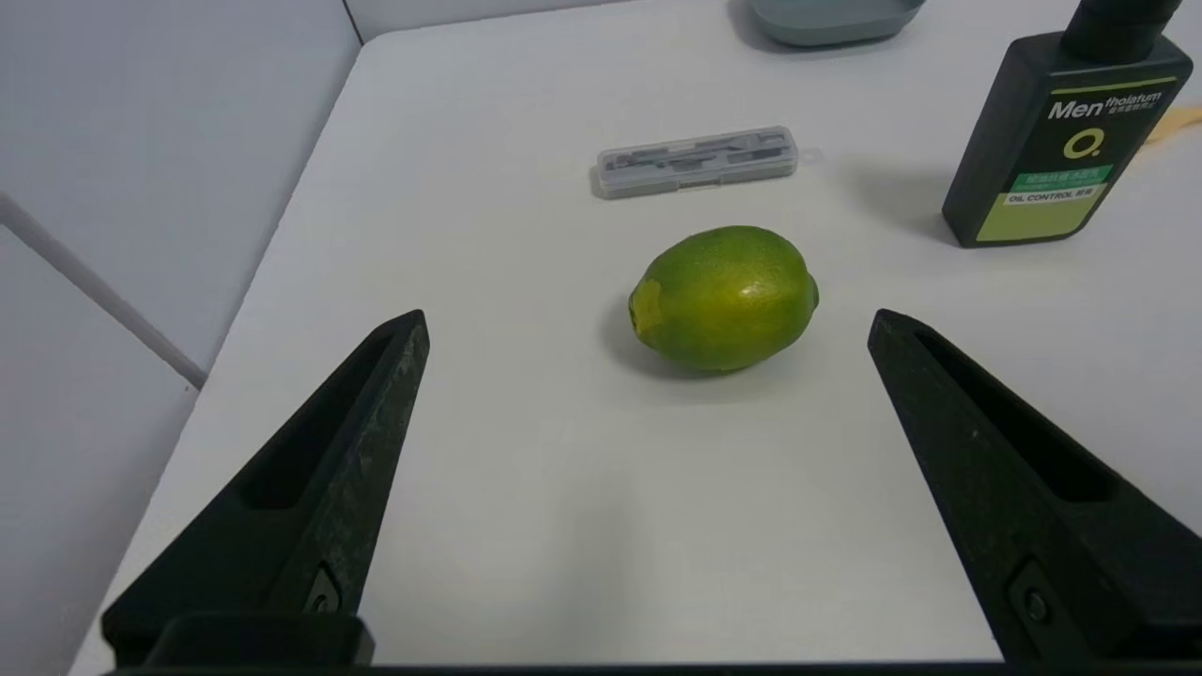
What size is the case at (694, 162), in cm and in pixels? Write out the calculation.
Real span ~ 13.1 cm
Edge pixels: (593, 176), (798, 149)
Apparent span = sqrt((798 - 593)**2 + (176 - 149)**2) = 207 px
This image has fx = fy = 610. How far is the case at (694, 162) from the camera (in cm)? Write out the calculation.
Depth = focal length * real span / apparent span = 610 * 13.1 / 207 = 38.6 cm
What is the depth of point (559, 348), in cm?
32.1
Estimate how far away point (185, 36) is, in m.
0.351
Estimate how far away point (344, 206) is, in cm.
42.3
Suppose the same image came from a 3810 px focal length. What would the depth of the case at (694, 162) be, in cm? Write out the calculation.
Depth = focal length * real span / apparent span = 3810 * 13.1 / 207 = 241.1 cm
